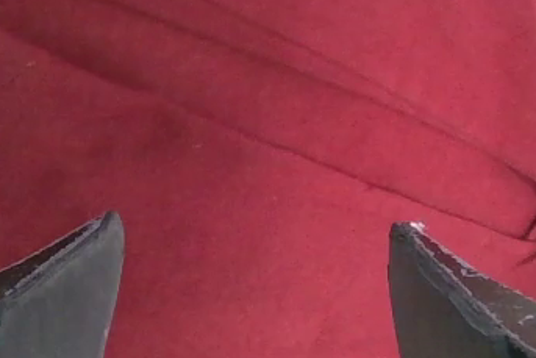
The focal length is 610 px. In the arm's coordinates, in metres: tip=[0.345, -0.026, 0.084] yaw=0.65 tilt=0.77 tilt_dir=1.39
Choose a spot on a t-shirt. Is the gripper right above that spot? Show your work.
T-shirt: at (249, 64)
Spot straight below the gripper: (140, 150)
Gap right in the image ≈ 0.043 m
Gap up in the image ≈ 0.023 m
Image right, in the arm's axes = (cos(yaw), sin(yaw)) = (cos(0.65), sin(0.65)) = (0.796, 0.605)
Image up, in the arm's axes = (-sin(yaw), cos(yaw)) = (-0.605, 0.796)
Move = gap right · image right + gap up · image up = 0.043 · (0.796, 0.605) + 0.023 · (-0.605, 0.796) = (0.020, 0.044) m
Goal = tip + move = (0.345, -0.026) + (0.020, 0.044) = (0.365, 0.018) m
Distance to move = √(0.020² + 0.044²) = 0.048 m
Lined up (within 0.02 m)? 0.048 ≥ 0.02, so no
